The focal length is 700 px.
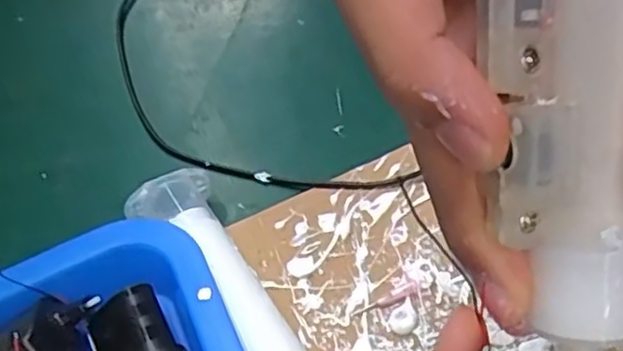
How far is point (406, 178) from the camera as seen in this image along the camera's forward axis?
0.344 metres

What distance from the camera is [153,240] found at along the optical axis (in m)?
0.308

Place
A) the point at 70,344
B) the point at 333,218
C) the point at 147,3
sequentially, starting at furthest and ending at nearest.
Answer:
the point at 147,3
the point at 333,218
the point at 70,344

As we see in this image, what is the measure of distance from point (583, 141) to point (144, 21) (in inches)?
15.25

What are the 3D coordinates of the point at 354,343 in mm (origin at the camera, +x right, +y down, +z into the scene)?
(19, 74, 301)

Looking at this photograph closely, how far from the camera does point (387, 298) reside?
309 millimetres

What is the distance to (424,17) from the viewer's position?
113mm

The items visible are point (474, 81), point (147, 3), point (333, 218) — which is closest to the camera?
point (474, 81)

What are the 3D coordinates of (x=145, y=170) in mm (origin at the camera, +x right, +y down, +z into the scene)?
(-88, -2, 387)

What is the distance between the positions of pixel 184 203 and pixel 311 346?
0.097m

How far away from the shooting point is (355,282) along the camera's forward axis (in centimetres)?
32.0

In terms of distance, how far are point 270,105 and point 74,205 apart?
11.7 centimetres

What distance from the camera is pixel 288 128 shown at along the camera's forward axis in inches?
15.24

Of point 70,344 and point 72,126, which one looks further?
point 72,126

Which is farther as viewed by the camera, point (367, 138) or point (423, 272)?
point (367, 138)

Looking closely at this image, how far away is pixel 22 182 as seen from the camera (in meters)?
0.395

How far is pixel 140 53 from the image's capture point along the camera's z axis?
0.440m

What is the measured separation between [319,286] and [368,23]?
0.726 feet

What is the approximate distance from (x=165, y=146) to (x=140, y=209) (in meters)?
0.059

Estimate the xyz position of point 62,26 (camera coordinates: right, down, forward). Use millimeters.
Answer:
(-155, -93, 464)

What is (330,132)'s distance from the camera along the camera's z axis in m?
0.381

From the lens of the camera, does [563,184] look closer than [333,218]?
Yes
